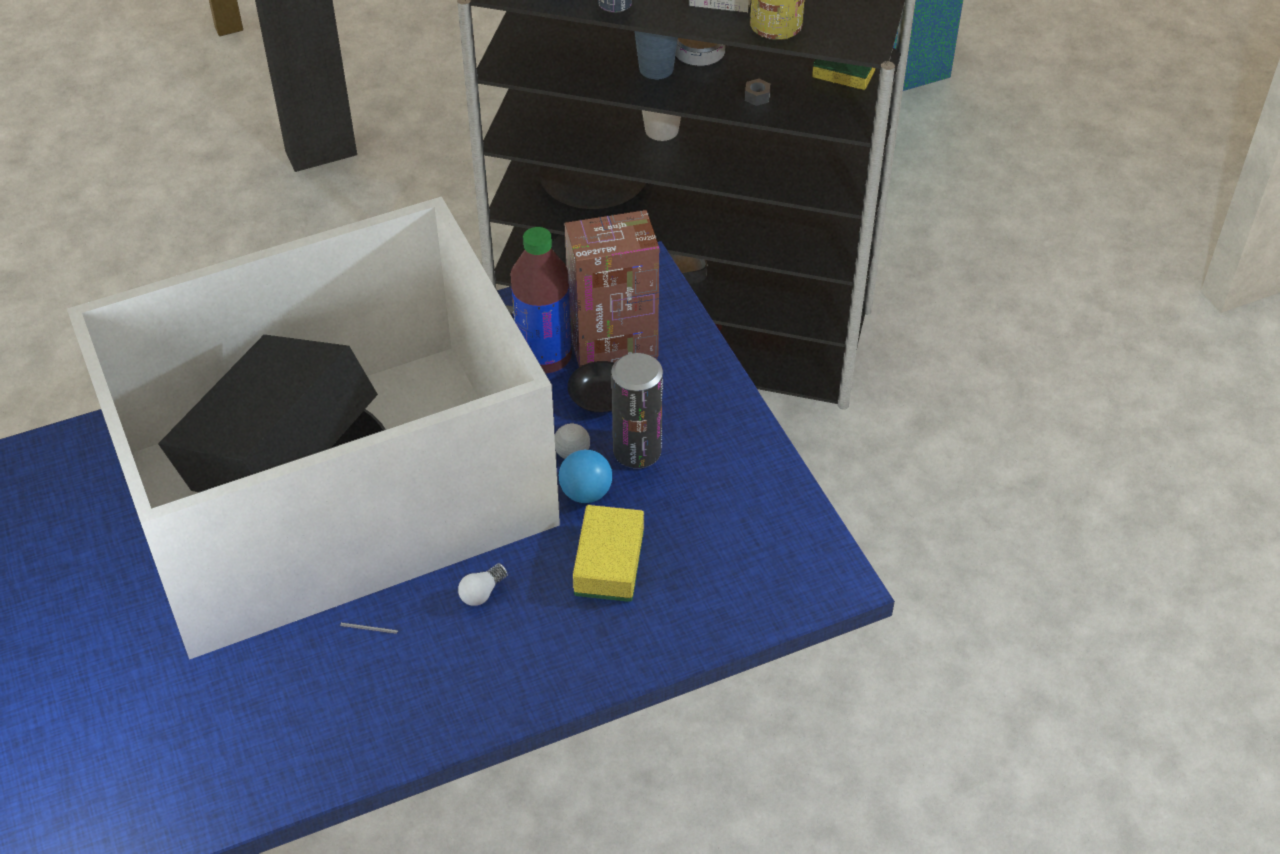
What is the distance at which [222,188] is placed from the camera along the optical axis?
3.560 metres

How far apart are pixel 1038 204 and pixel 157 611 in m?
2.286

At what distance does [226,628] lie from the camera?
171.2cm

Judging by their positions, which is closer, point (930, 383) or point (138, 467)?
point (138, 467)

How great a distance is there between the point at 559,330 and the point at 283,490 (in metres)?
0.439

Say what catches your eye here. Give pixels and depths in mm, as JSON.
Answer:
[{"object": "box", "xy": [613, 286], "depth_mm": 1886}]

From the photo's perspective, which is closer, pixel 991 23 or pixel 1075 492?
pixel 1075 492

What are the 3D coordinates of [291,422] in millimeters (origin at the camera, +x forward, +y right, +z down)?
(1694, -341, -4)

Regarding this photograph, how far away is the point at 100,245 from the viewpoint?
3.448 m

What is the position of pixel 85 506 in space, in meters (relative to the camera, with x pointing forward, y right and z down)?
(1.848, -0.592, 0.085)

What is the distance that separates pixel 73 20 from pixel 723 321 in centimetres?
182.9

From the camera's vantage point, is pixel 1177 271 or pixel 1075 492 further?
pixel 1177 271

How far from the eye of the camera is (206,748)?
1.654m

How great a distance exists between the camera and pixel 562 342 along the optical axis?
1950mm

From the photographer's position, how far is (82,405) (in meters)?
3.167

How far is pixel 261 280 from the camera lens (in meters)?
1.801

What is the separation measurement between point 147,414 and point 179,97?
2072mm

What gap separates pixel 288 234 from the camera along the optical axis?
3.469 meters
